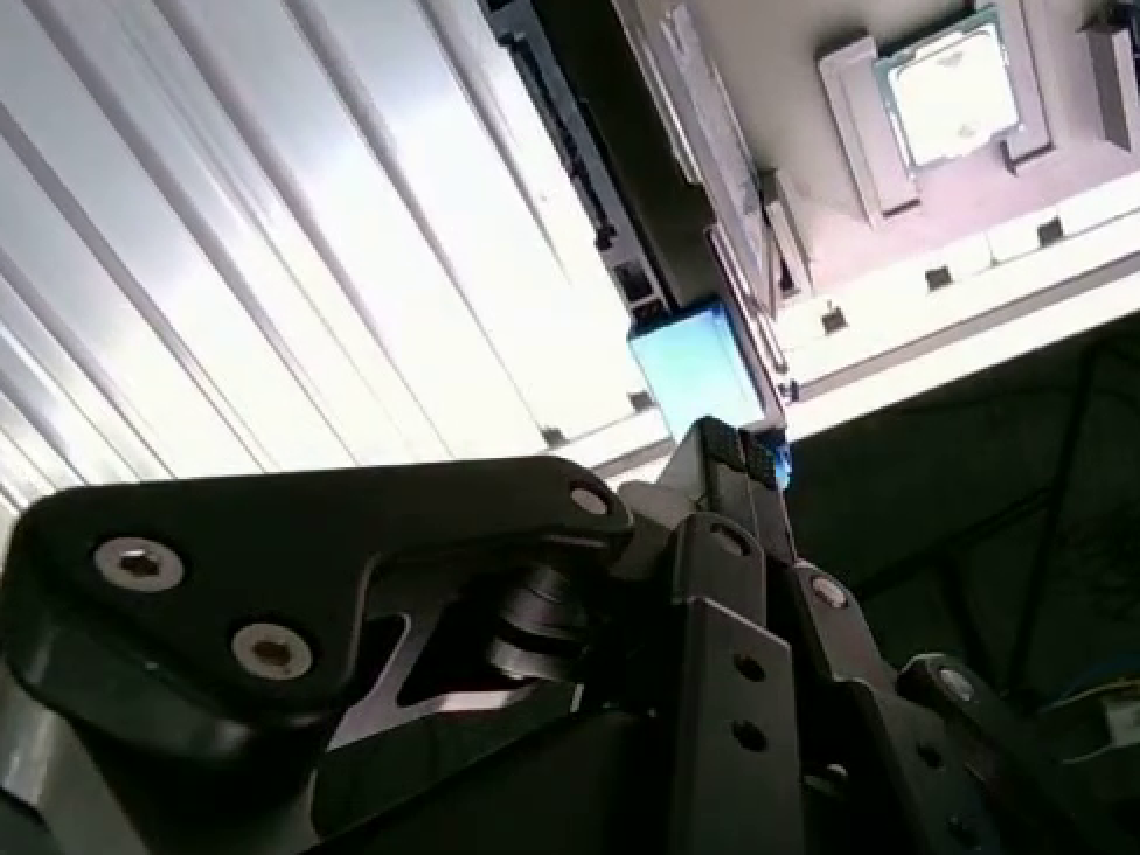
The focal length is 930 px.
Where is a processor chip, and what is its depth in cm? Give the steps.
Location: (947, 89)
Edges: (888, 112), (1008, 72)
Span in the image = √((1008 - 888)² + (112 - 72)²) = 126 px
Real span ≈ 3.6 cm
Depth = focal length × real span / span in the image = 930 × 3.6 / 126 = 26.6 cm
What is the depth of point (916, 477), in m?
1.291
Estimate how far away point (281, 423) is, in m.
0.381
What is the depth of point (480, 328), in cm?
35.4
